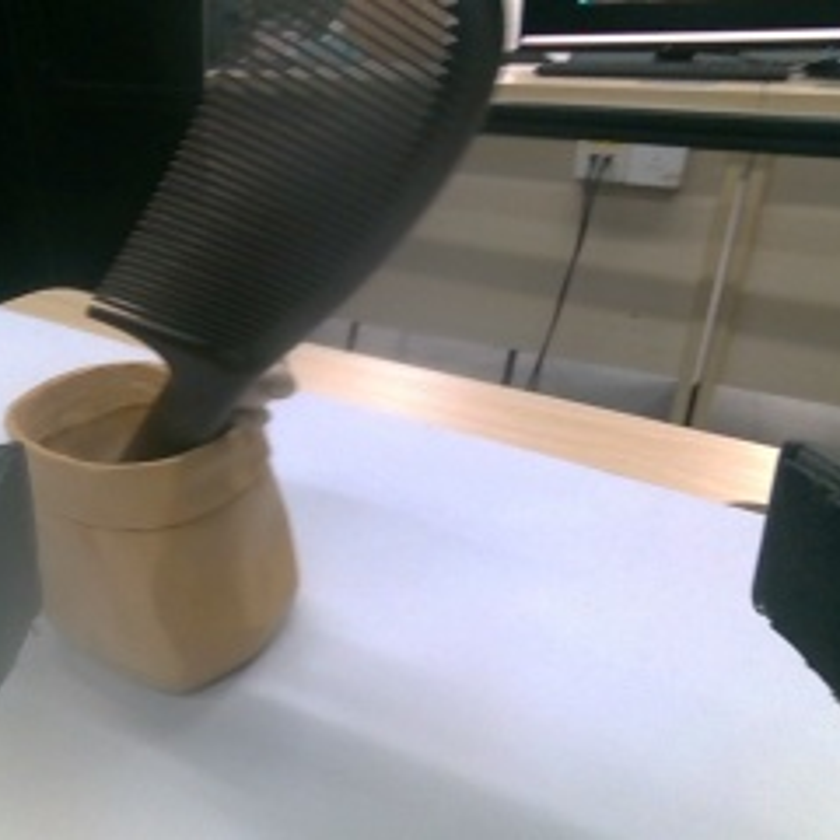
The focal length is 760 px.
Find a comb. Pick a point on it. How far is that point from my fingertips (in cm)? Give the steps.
Where the fingertips would meet: at (387, 462), depth ≈ 11.2 cm
Comb: at (337, 120), depth ≈ 15.0 cm
Ahead = object depth - fingertip depth = 15.0 - 11.2 = 3.8 cm
Right of the fingertips ≈ -0.7 cm
Down from the fingertips ≈ -6.5 cm
Total distance = √(ahead² + right² + down²) = √(3.8² + (-0.7)² + (-6.5)²) = 7.6 cm
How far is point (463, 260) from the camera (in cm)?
148.7
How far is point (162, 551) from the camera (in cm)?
20.5
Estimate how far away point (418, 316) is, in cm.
159.7
